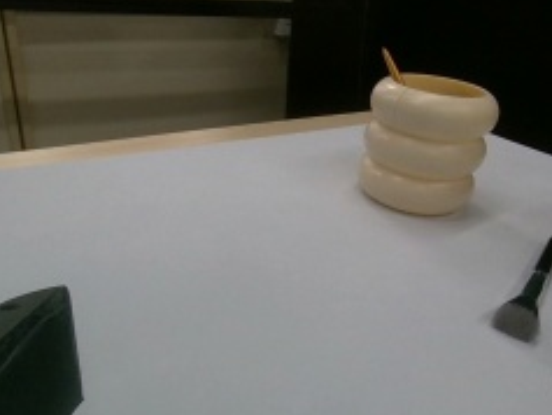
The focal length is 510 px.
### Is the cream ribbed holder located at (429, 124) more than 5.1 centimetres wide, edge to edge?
yes

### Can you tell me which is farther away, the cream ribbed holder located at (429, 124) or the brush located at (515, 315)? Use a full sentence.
For the cream ribbed holder located at (429, 124) versus the brush located at (515, 315), the deeper object is the cream ribbed holder.

